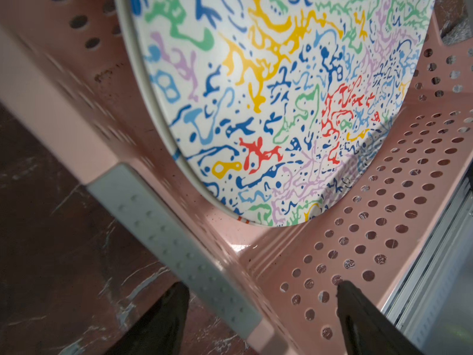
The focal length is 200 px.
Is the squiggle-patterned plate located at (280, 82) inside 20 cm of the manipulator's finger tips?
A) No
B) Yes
B
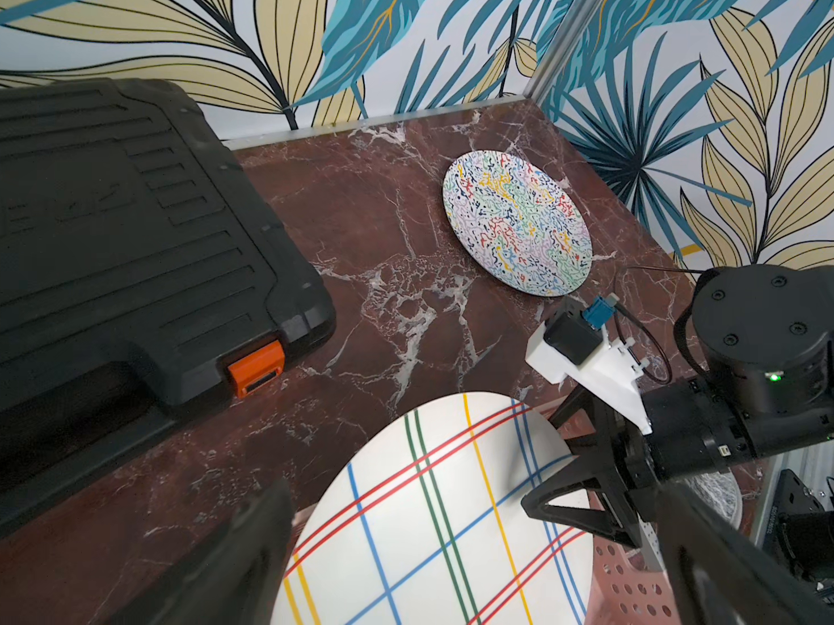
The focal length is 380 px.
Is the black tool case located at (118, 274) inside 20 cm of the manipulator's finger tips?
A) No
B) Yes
A
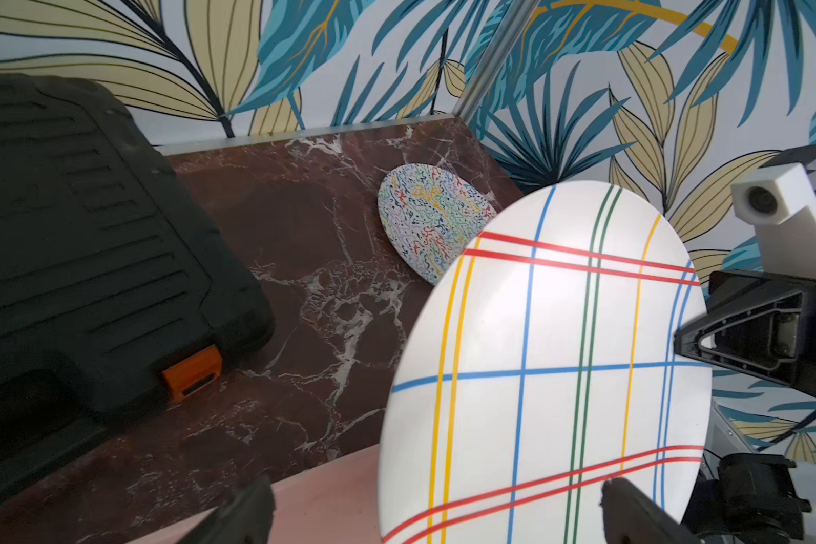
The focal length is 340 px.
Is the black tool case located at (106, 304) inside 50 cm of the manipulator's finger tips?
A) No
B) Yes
B
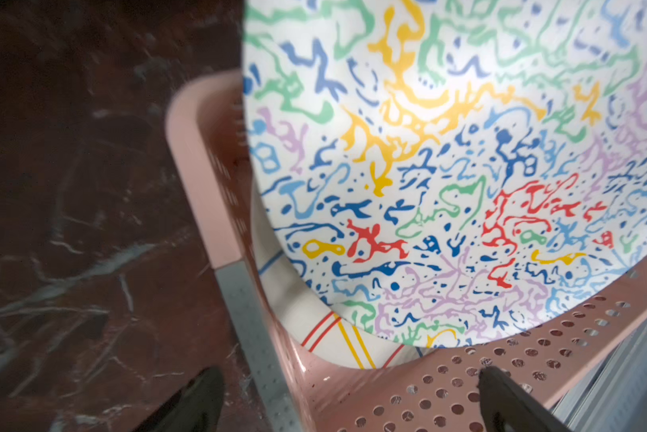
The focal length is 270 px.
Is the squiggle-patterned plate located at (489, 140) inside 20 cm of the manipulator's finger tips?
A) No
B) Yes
B
